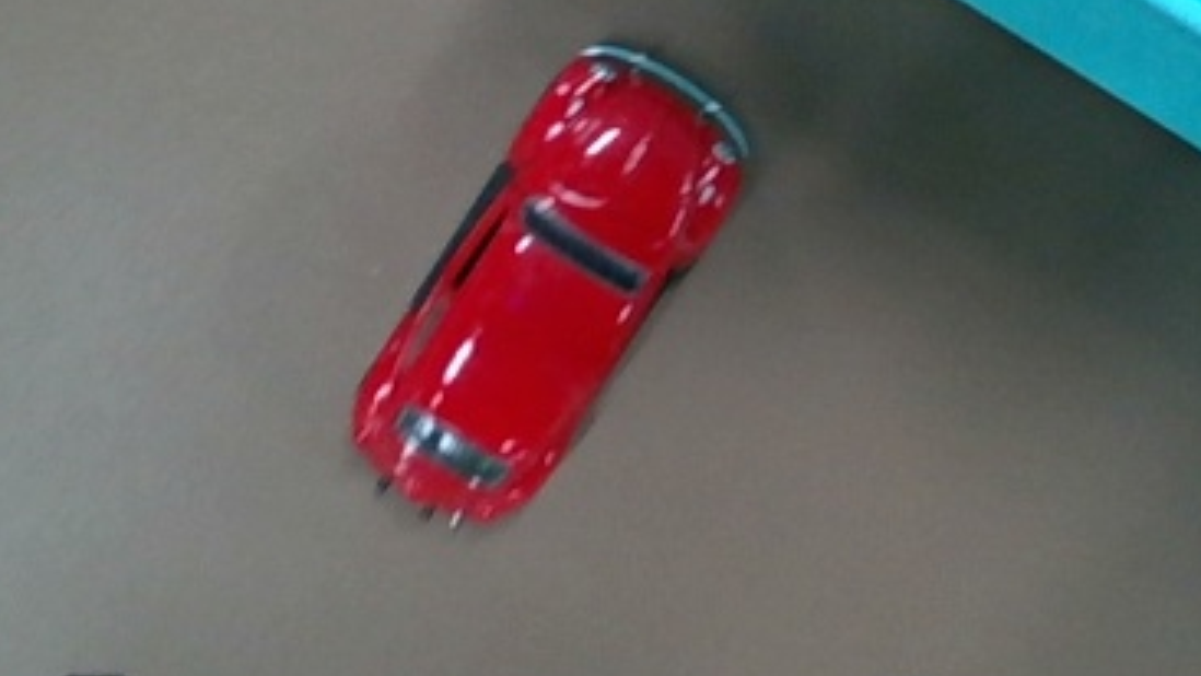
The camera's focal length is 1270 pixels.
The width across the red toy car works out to 0.046 metres.
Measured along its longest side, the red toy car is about 0.113 metres.
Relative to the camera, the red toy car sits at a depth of 0.272 metres.
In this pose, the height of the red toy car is 0.027 metres.
